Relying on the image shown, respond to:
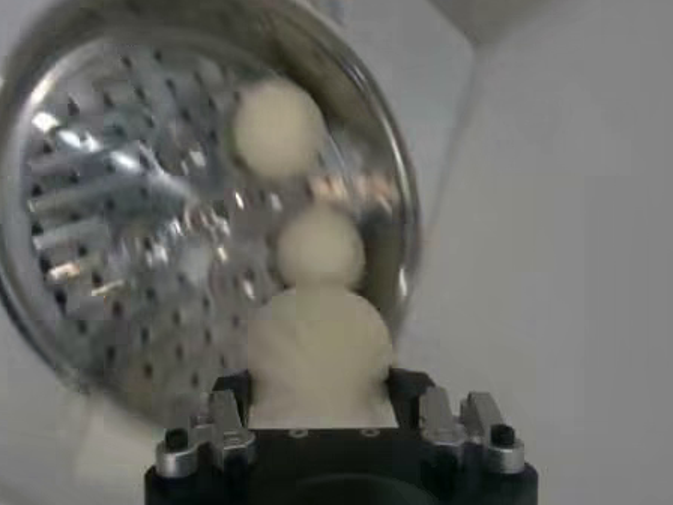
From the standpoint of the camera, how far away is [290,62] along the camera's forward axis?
0.411 meters

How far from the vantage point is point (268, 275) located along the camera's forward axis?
392 millimetres

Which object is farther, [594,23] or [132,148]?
[594,23]

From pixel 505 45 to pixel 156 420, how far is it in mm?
779

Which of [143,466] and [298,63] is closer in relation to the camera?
[143,466]

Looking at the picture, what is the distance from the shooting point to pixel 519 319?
546 millimetres

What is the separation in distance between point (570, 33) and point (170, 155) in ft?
2.002

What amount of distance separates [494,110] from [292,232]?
1.635 ft

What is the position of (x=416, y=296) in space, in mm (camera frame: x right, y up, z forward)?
(108, -61, 680)

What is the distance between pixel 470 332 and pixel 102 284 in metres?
0.414

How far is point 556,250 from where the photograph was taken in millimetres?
554

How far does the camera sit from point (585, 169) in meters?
0.581

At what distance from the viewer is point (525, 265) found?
57.6 cm

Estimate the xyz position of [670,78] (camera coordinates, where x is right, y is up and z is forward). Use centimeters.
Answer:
(35.5, 18.4, 55.7)

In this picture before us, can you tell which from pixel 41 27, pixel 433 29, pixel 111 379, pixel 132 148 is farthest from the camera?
pixel 433 29

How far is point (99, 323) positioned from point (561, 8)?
2.514 feet

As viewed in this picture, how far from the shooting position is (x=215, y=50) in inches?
15.75

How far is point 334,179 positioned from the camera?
43.7cm

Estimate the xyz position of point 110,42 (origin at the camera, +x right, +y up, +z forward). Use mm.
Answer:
(-162, 150, 346)

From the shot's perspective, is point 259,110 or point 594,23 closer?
point 259,110

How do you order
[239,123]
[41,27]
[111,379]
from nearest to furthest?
[41,27], [111,379], [239,123]

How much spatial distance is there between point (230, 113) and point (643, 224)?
401 millimetres

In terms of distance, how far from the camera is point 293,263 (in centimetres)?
37.0
